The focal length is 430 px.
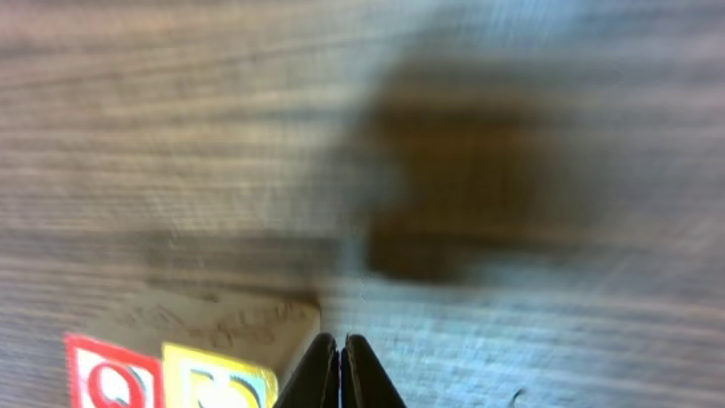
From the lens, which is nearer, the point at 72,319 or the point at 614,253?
the point at 614,253

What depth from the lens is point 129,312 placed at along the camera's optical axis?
0.392 ft

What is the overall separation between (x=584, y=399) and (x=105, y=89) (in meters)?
0.156

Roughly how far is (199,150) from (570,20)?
0.317 feet

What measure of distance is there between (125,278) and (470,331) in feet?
0.357

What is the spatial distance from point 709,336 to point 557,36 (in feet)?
0.248

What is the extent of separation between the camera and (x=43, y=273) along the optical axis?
5.73 inches

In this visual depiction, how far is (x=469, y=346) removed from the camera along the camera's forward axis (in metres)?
0.115

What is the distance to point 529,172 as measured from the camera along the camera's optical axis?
0.333 feet

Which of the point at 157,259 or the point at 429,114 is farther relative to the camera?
the point at 157,259

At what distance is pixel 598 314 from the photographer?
0.106 meters

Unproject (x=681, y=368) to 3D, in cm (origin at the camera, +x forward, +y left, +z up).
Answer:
(10.5, -7.4, -3.8)

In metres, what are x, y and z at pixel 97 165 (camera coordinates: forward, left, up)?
(0.129, 0.083, 0.012)

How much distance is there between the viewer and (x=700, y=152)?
0.305 feet

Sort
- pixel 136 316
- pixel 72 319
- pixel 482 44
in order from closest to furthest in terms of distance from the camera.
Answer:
pixel 482 44, pixel 136 316, pixel 72 319

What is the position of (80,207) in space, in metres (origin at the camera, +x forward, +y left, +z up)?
(0.134, 0.092, -0.001)

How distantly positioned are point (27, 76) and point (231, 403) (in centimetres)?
11.7

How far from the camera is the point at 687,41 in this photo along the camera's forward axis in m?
0.089

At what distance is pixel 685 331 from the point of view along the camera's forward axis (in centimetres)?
10.2

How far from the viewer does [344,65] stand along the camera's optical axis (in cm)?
10.5

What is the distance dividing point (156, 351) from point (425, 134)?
0.084m

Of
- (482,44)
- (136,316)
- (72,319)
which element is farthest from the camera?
(72,319)
